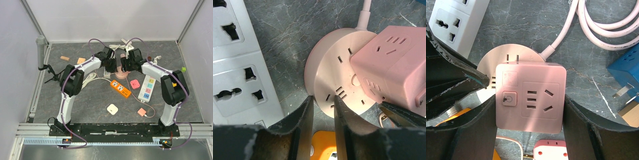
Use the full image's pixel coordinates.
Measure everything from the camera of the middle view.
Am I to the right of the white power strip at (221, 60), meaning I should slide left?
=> Yes
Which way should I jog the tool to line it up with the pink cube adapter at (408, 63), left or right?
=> Right
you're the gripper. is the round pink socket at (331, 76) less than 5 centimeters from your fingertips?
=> Yes
